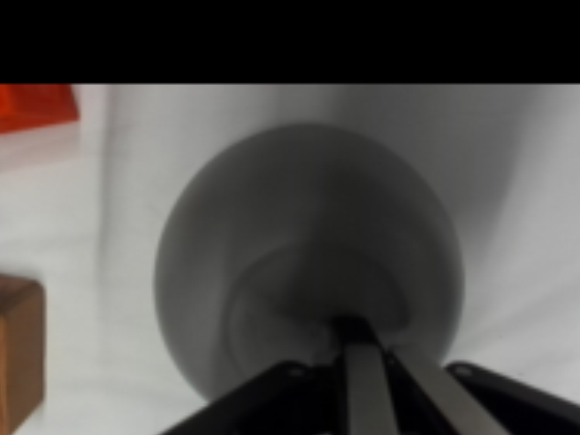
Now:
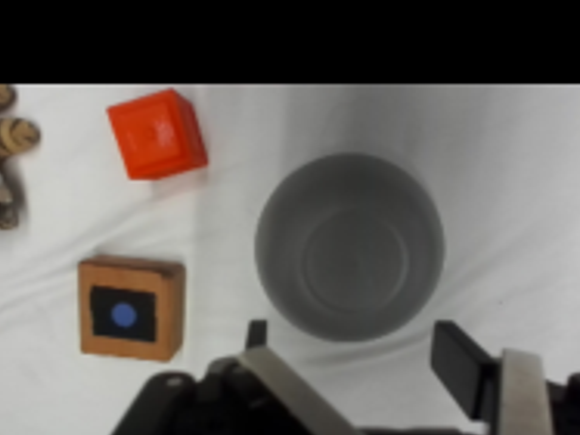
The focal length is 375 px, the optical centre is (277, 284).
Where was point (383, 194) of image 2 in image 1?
[380, 214]
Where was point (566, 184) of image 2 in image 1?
out of view
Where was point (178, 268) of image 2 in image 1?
[27, 290]
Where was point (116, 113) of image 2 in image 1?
out of view
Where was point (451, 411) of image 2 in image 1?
out of view
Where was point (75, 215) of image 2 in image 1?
out of view
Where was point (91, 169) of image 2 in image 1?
out of view
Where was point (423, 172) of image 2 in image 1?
[441, 173]
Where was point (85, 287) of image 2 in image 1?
out of view
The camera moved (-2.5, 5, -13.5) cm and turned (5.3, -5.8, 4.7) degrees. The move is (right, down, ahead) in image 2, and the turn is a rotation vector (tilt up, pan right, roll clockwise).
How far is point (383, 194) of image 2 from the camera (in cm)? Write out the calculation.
Same point in image 1: (380, 214)
Lens distortion: small
Corrected for the turn = (380, 214) rotated by (-5.3, 5.8, -4.7) degrees = (415, 238)
Disparity in y = 238 − 194 = 44 px
Pixels from centre = 238 − 284 = -46 px
Depth = (focal length × move down − pixels from centre × move ahead) ÷ disparity = (375 × 5 − (-46) × (-13.5)) ÷ 44 = (1875 − 621) ÷ 44 = 1254 ÷ 44 = 28.5 cm
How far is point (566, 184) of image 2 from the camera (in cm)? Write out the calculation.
Same point in image 1: out of view, so can't triangulate
Estimated depth ≈ 33.4 cm
